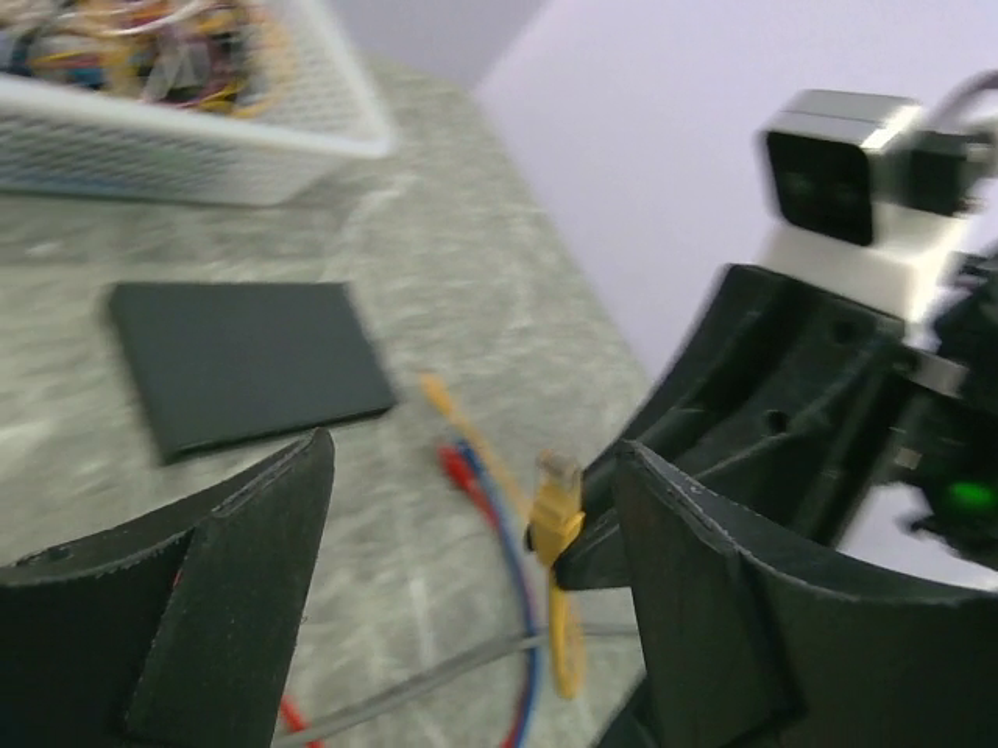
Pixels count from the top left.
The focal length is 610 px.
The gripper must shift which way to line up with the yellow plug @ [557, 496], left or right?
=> Aligning the TCP with the yellow plug @ [557, 496] requires a shift to the right.
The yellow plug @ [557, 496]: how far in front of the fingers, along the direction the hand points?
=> The axial distance from the jaws to the yellow plug @ [557, 496] is 0.8 cm.
